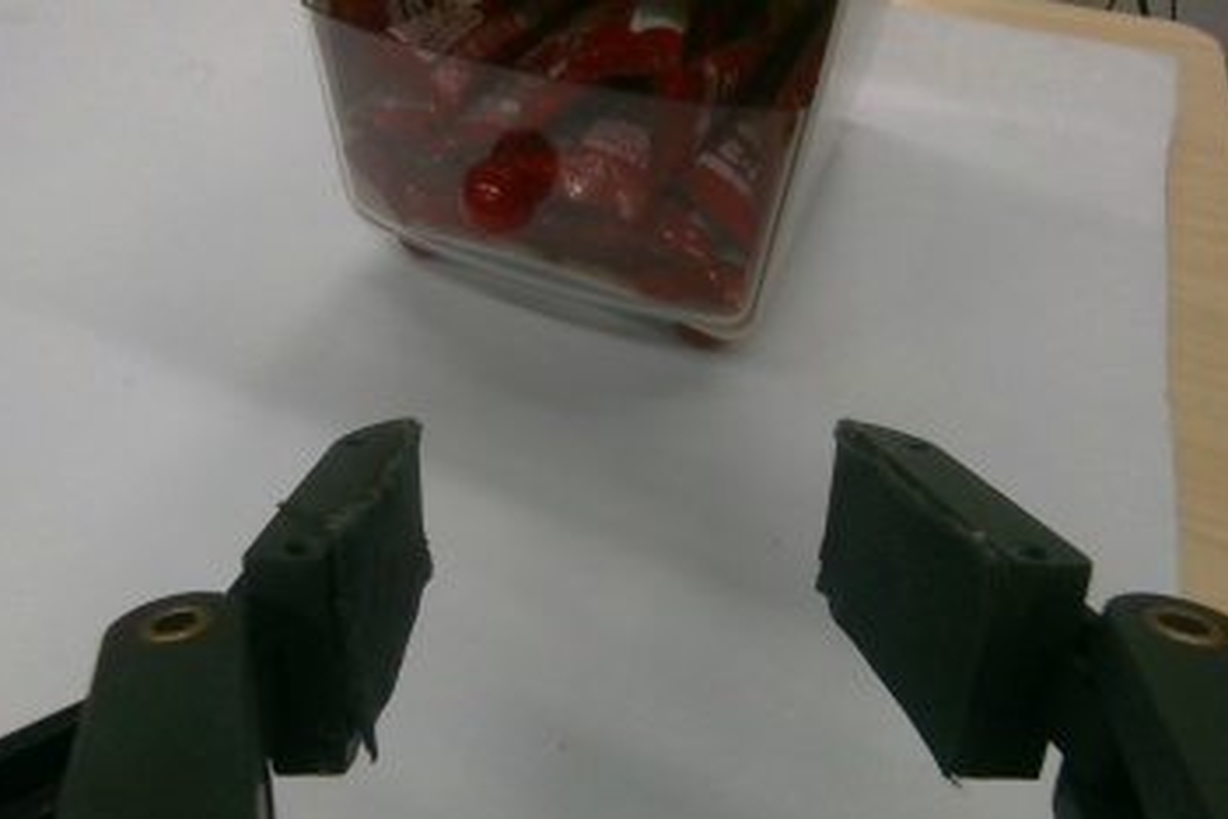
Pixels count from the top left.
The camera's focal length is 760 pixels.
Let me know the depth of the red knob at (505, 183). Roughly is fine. 17 centimeters
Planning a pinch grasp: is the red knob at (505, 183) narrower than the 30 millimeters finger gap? yes
